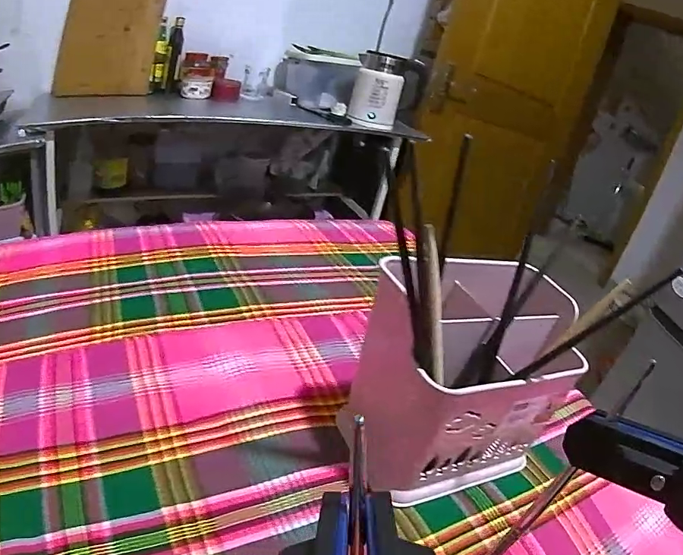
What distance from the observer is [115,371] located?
13.42 inches

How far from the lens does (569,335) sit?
0.249 m

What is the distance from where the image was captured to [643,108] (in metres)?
3.135

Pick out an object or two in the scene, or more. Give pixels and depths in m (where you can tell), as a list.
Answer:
- plaid tablecloth (62, 432): 0.275 m
- yellow door (517, 67): 1.552 m
- pink divided utensil holder (464, 417): 0.263 m
- metal sideboard (214, 121): 1.132 m
- thin metal chopstick (358, 455)

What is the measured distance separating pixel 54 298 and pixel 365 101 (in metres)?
1.118

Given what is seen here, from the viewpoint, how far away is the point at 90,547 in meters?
0.211

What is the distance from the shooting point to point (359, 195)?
66.75 inches

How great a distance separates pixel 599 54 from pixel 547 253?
154.2cm

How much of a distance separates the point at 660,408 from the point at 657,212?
6.780 feet

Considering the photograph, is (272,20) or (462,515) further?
(272,20)

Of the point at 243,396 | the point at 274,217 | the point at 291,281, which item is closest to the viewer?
the point at 243,396

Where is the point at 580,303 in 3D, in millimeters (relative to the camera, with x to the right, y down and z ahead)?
(1386, 96, 2479)

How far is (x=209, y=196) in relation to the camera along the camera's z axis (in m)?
1.520

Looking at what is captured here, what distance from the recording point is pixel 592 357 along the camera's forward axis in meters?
1.942

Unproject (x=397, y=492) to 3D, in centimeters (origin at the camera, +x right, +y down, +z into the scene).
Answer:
(3.8, 14.4, 28.9)

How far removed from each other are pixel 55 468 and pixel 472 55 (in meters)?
1.624

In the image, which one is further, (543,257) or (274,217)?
(543,257)

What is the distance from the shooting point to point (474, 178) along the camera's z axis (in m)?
1.762
